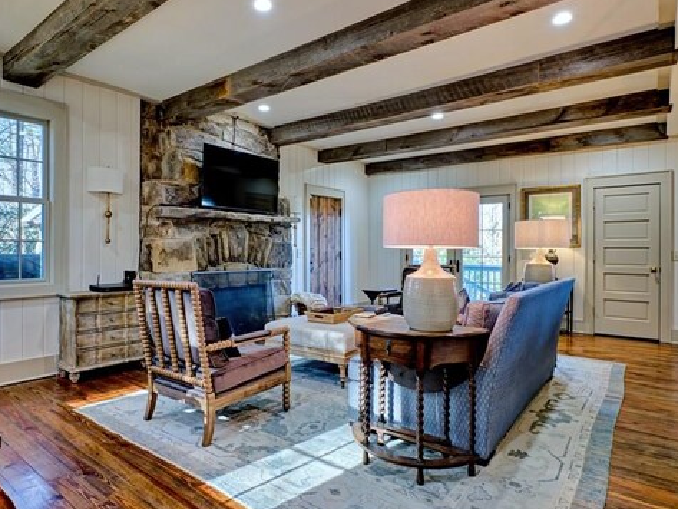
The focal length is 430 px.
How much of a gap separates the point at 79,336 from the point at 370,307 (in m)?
2.82

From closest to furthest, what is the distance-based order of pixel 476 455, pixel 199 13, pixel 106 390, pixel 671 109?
1. pixel 476 455
2. pixel 199 13
3. pixel 106 390
4. pixel 671 109

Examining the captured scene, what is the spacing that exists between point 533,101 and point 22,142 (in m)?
5.15

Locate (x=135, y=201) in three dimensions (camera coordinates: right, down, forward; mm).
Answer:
(-2178, -566, 4417)

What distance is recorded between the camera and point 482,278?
7.18 meters

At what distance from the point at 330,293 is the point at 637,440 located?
4.94 metres

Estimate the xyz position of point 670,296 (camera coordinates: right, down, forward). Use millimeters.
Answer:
(4199, 531, 5789)

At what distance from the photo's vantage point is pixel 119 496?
6.41ft

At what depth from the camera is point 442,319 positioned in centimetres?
223

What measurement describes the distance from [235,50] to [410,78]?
1676mm

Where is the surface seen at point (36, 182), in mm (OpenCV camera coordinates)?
(-2779, -658, 3732)

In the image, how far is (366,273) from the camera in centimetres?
804

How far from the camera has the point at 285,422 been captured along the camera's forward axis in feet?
9.31

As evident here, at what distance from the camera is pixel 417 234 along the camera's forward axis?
87.6 inches

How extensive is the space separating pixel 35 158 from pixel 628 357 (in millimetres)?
6393

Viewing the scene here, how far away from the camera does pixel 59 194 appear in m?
3.80

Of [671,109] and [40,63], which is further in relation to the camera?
[671,109]

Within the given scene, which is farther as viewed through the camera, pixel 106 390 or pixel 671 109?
pixel 671 109

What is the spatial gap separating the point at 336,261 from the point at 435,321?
5.20 m

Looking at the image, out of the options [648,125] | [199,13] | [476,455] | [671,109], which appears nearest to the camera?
[476,455]

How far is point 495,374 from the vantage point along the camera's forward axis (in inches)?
92.8

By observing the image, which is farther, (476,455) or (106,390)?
(106,390)

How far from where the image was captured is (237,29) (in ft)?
10.3
